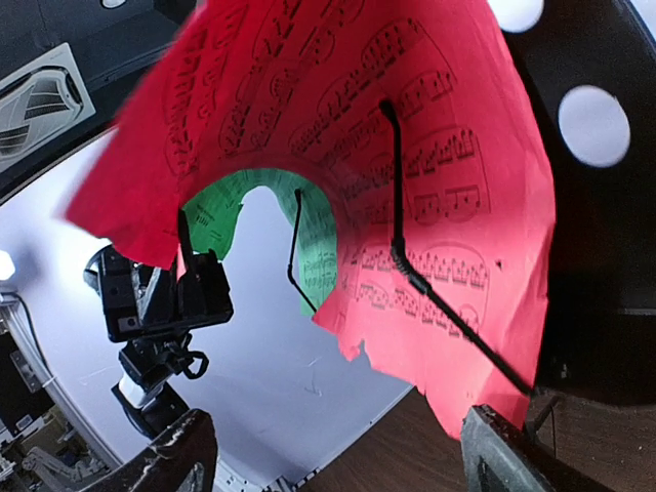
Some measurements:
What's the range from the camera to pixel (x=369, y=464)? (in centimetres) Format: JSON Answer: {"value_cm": 65.1}
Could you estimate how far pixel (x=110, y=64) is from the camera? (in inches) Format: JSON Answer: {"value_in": 87.6}
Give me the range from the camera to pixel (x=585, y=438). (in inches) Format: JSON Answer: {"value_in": 15.9}
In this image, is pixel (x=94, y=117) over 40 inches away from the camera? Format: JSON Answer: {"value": true}
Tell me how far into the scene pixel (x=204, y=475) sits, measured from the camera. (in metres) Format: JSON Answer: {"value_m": 0.080}
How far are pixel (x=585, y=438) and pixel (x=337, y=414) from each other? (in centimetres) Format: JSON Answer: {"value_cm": 59.2}
